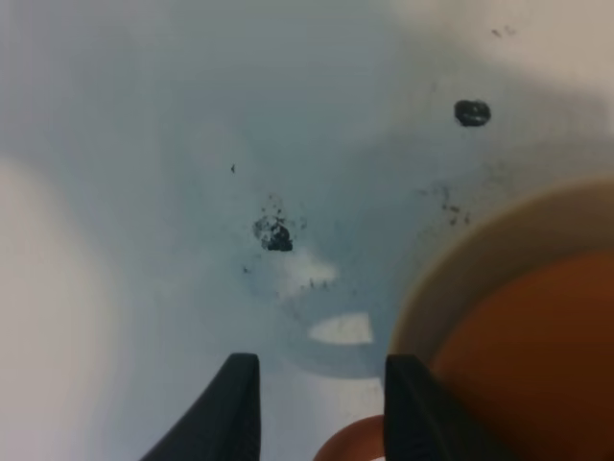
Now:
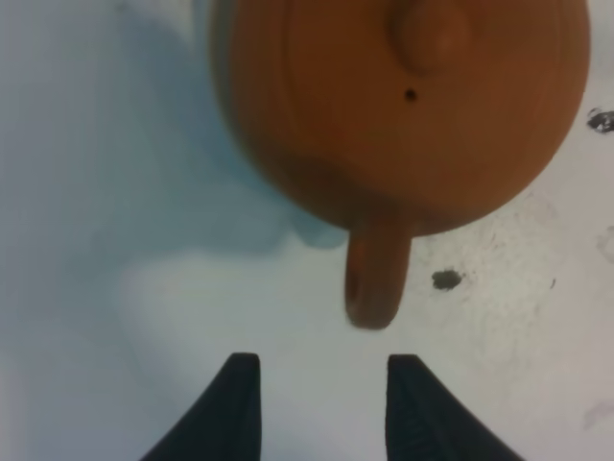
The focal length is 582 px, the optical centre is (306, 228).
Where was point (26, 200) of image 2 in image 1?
[93, 413]
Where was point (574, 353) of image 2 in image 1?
out of view
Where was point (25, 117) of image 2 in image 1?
[113, 339]
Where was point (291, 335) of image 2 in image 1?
out of view
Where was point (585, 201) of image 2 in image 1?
out of view
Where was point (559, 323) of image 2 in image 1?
out of view
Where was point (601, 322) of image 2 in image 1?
out of view
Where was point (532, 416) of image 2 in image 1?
out of view
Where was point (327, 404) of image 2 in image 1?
out of view
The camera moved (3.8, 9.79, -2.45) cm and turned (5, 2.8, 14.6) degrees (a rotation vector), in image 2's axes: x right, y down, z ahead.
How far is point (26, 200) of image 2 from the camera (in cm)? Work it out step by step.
Match in image 1: (93, 413)
Lens distortion: small
With the camera's turn undone = (93, 413) rotated by (-5, -2.8, -14.6) degrees = (115, 529)
Disparity in y = 529 − 200 = 329 px
Pixels from centre = 529 − 228 = 301 px
Depth = (focal length × move down − pixels from centre × move ahead) ÷ disparity = (582 × 9.79 − 301 × (-2.45)) ÷ 329 = (5697.78 − (-737.45)) ÷ 329 = 6435.23 ÷ 329 = 19.6 cm
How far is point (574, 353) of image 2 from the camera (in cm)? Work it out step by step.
Match in image 1: out of view, so can't triangulate
Depth ≈ 20.9 cm
